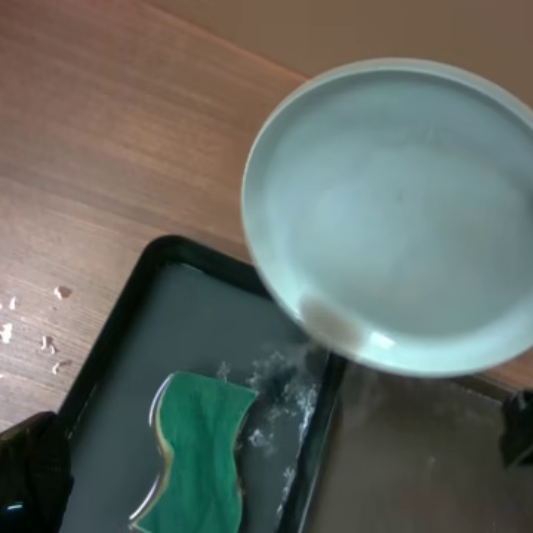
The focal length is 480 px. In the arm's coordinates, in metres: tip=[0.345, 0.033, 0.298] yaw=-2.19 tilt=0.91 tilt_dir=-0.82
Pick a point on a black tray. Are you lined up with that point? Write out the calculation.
Black tray: pixel (197, 319)
Where the gripper would land if lowered straight down: (207, 471)
Gap right in the image ≈ -0.018 m
Gap up in the image ≈ 0.121 m
Image right, in the arm's axes = (cos(yaw), sin(yaw)) = (cos(-2.19), sin(-2.19)) = (-0.580, -0.814)
Image up, in the arm's axes = (-sin(yaw), cos(yaw)) = (0.814, -0.580)
Move = gap right * image right + gap up * image up = -0.018 * (-0.580, -0.814) + 0.121 * (0.814, -0.580) = (0.109, -0.056) m
Target = tip + move = (0.345, 0.033) + (0.109, -0.056) = (0.454, -0.023) m
Length of the move = sqrt(0.109^2 + (-0.056)^2) = 0.123 m
Lined up (within 0.02 m)? 0.123 >= 0.02, so no
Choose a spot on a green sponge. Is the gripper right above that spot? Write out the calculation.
Green sponge: pixel (200, 406)
Where the gripper would land if lowered straight down: (207, 471)
Gap right in the image ≈ -0.009 m
Gap up in the image ≈ 0.045 m
Image right, in the arm's axes = (cos(yaw), sin(yaw)) = (cos(-2.19), sin(-2.19)) = (-0.580, -0.814)
Image up, in the arm's axes = (-sin(yaw), cos(yaw)) = (0.814, -0.580)
Move = gap right * image right + gap up * image up = -0.009 * (-0.580, -0.814) + 0.045 * (0.814, -0.580) = (0.042, -0.019) m
Target = tip + move = (0.345, 0.033) + (0.042, -0.019) = (0.387, 0.014) m
Length of the move = sqrt(0.042^2 + (-0.019)^2) = 0.046 m
Lined up (within 0.02 m)? 0.046 >= 0.02, so no
